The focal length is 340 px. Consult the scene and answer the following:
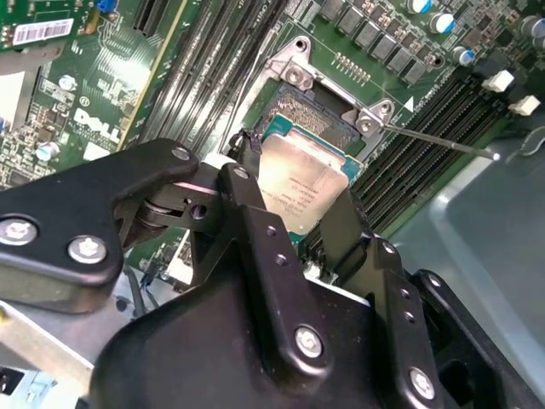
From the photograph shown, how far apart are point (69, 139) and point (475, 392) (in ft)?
0.72

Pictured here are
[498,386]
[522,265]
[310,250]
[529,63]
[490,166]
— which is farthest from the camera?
[310,250]

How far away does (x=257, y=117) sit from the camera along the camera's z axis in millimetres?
184

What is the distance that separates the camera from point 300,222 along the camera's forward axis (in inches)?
6.53

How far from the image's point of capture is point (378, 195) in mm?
207

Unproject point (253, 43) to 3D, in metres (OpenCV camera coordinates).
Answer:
(-0.009, -0.078, 0.165)

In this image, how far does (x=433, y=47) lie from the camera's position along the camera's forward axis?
6.49 inches

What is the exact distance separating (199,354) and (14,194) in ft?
0.16

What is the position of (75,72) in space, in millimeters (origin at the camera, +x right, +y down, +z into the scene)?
(-103, -68, 176)

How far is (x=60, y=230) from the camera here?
0.208 feet

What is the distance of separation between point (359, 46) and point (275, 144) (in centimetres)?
7.0

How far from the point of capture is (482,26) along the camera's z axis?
0.523 feet

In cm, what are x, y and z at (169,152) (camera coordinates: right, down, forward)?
(-3.2, -1.6, 10.6)

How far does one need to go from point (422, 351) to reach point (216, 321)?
49mm

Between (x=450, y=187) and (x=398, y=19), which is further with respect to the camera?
(x=450, y=187)

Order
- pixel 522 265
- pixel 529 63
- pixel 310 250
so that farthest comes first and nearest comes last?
pixel 310 250 → pixel 529 63 → pixel 522 265

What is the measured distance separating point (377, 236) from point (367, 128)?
0.08m

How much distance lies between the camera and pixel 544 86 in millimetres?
173

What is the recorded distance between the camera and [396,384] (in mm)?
66

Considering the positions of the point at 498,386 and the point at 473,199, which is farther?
the point at 473,199

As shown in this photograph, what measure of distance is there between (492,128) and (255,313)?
7.09 inches

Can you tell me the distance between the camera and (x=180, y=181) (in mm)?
104

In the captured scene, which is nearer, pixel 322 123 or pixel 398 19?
pixel 398 19
